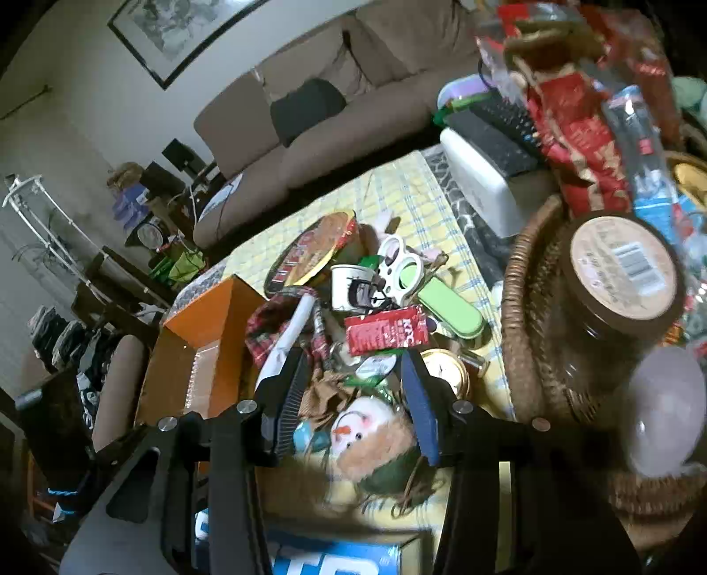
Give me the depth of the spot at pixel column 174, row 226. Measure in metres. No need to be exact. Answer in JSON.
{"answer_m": 1.65}
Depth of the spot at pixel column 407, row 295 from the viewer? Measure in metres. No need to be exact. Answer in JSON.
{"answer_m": 0.25}
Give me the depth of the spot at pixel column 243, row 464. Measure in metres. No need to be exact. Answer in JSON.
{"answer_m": 0.05}
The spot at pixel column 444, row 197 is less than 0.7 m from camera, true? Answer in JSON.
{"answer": true}
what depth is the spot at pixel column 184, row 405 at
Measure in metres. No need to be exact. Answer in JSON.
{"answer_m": 0.40}
